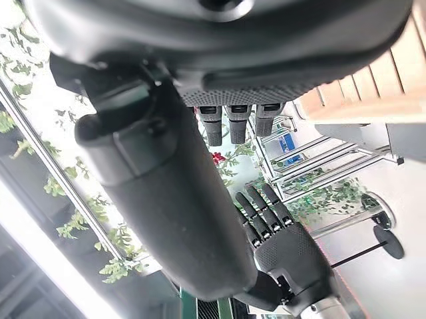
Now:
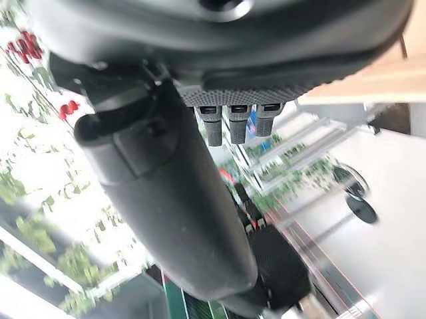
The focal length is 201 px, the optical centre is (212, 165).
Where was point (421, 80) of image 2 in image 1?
[377, 110]
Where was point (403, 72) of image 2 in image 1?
[373, 105]
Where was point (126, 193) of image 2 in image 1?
on the gripper
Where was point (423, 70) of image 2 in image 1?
[383, 104]
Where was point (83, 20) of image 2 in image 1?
on the gripper
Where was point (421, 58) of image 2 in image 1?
[388, 96]
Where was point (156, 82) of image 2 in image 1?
on the gripper
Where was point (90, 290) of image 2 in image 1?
[125, 260]
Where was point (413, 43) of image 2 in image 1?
[383, 86]
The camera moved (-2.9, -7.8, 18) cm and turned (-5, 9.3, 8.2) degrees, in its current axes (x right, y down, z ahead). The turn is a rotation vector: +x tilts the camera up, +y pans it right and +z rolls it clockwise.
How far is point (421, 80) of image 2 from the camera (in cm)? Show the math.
Match in image 1: (377, 110)
Lens distortion: small
Corrected for the turn = (377, 110) rotated by (5, -9.3, -8.2) degrees = (323, 78)
Parallax in x = 323 - 421 = -98 px
Pixels from centre = 323 - 212 = 111 px
Depth = (focal length × move right - pixels from centre × move ahead) / parallax = (201 × (-2.9) - 111 × 18) / (-98) = (-582.9 - 1998) / (-98) = -2580.9 / (-98) = 26.3 cm
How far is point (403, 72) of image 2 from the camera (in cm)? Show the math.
Match in image 1: (373, 105)
Lens distortion: small
Corrected for the turn = (373, 105) rotated by (5, -9.3, -8.2) degrees = (319, 74)
Parallax in x = 319 - 403 = -84 px
Pixels from centre = 319 - 212 = 107 px
Depth = (focal length × move right - pixels from centre × move ahead) / parallax = (201 × (-2.9) - 107 × 18) / (-84) = (-582.9 - 1926) / (-84) = -2508.9 / (-84) = 29.9 cm
